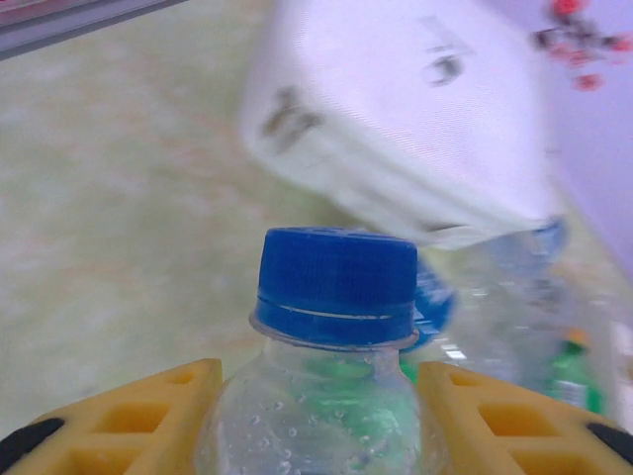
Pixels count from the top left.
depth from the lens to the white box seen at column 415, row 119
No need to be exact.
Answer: Estimated at 26cm.
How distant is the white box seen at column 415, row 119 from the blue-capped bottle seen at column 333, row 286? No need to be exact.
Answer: About 21cm apart.
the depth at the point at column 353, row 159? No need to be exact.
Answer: That's 25cm.
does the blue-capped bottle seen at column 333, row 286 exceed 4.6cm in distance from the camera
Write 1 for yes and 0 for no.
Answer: 1
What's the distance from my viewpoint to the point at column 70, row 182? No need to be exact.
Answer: I'd estimate 23cm.
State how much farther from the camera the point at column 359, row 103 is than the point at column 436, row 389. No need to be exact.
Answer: Roughly 16cm farther from the camera.
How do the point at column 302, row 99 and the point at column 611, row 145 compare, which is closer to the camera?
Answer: Pretty sure it's the point at column 302, row 99.
